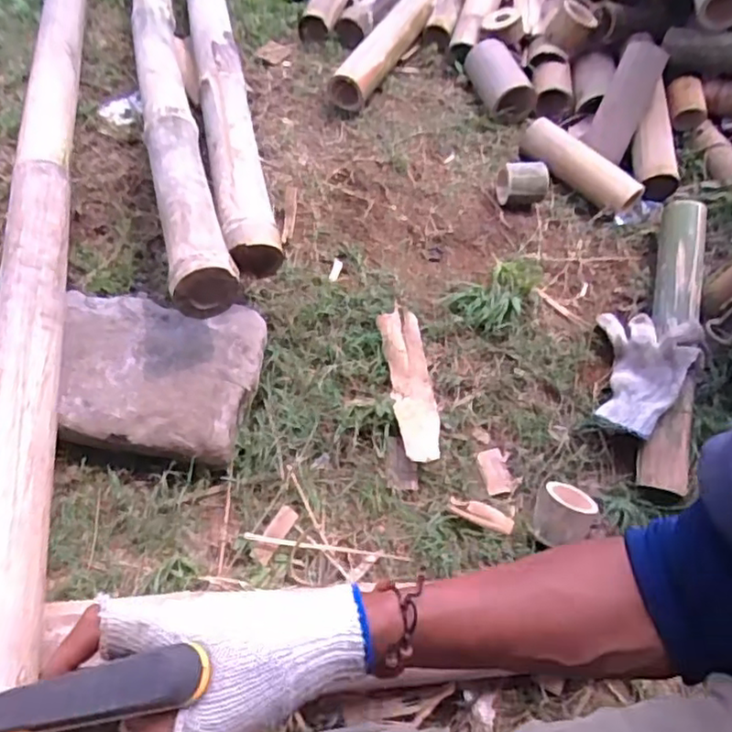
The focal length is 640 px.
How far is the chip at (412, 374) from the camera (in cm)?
80.5
